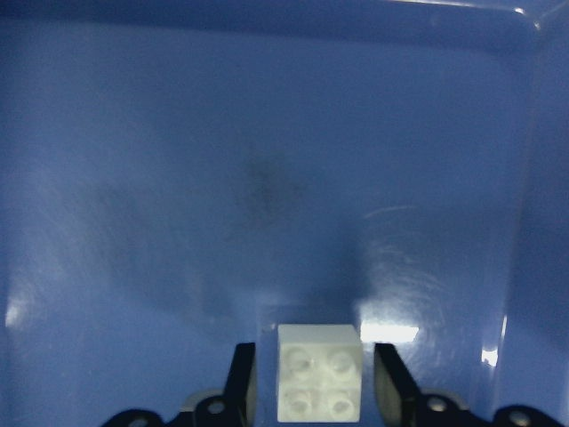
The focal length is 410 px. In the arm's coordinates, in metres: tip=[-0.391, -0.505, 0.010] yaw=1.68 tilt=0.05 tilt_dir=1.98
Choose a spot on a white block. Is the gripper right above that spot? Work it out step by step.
White block: pixel (318, 380)
Spot straight below the gripper: (318, 363)
Offset right in the image ≈ -0.001 m
Offset up in the image ≈ -0.005 m
Image right, in the arm's axes = (cos(yaw), sin(yaw)) = (cos(1.68), sin(1.68)) = (-0.109, 0.994)
Image up, in the arm's axes = (-sin(yaw), cos(yaw)) = (-0.994, -0.109)
Move = offset right · image right + offset up · image up = -0.001 · (-0.109, 0.994) + (-0.005) · (-0.994, -0.109) = (0.005, 0.000) m
New position = tip + move = (-0.391, -0.505) + (0.005, 0.000) = (-0.386, -0.505) m
Distance to move = √(0.005² + 0.000²) = 0.005 m
Lined up (within 0.02 m)? 0.005 < 0.02, so yes
